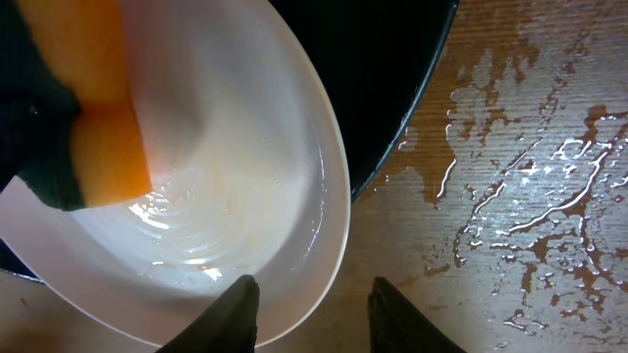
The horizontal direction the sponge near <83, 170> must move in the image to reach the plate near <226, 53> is right.
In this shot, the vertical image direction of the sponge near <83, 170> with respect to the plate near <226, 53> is down.
